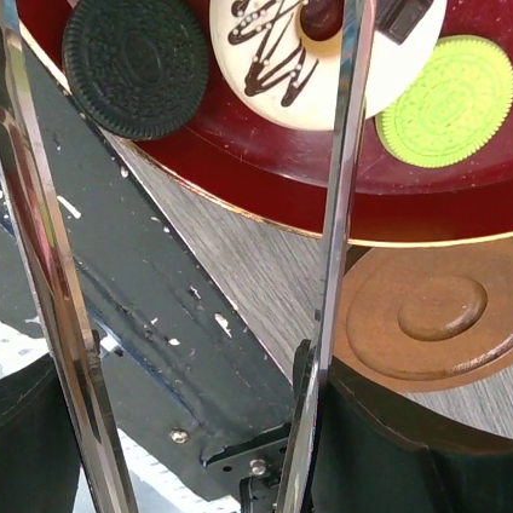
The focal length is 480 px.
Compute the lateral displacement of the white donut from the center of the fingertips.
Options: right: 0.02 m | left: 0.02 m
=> right: 0.02 m
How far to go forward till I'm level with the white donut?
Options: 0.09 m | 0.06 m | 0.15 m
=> 0.06 m
